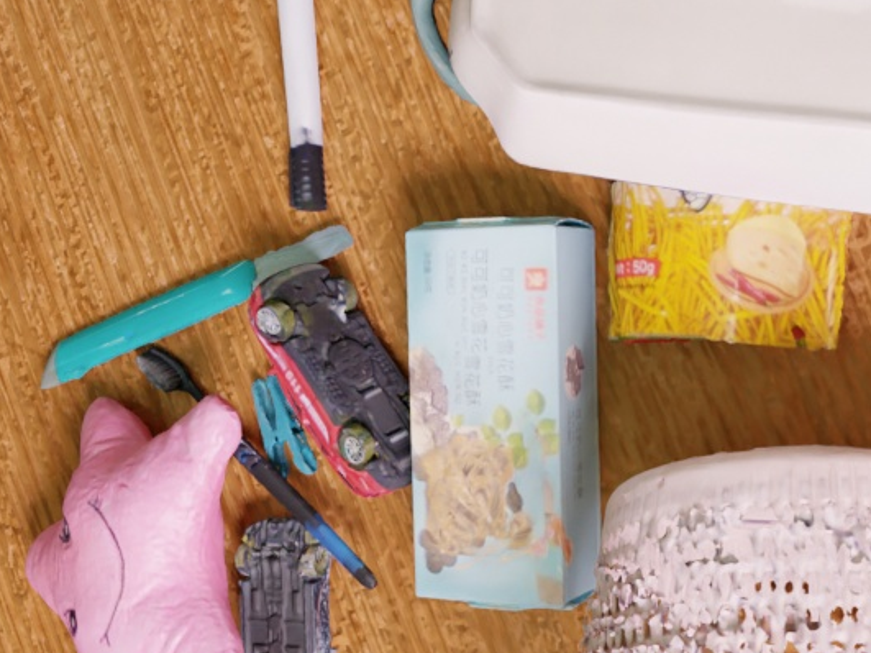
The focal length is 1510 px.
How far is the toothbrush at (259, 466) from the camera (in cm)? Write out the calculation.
Edge pixels: (140, 347), (378, 583)
Real size parallel to the image plane: about 16.7 cm
Size in pixels = sqrt((378 - 140)^2 + (583 - 347)^2) = 335 px
Depth = focal length * real size / size in pixels = 1510 * 16.7 / 335 = 75.3 cm
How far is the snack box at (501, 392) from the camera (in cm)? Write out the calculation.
Edge pixels: (499, 218), (506, 609)
Real size parallel to the image plane: about 17.8 cm
Size in pixels = sqrt((506 - 499)^2 + (609 - 218)^2) = 391 px
Depth = focal length * real size / size in pixels = 1510 * 17.8 / 391 = 68.7 cm
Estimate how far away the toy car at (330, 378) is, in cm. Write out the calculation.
Edge pixels: (278, 272), (403, 487)
Real size parallel to the image plane: about 11.9 cm
Size in pixels = sqrt((403 - 278)^2 + (487 - 272)^2) = 249 px
Depth = focal length * real size / size in pixels = 1510 * 11.9 / 249 = 72.2 cm
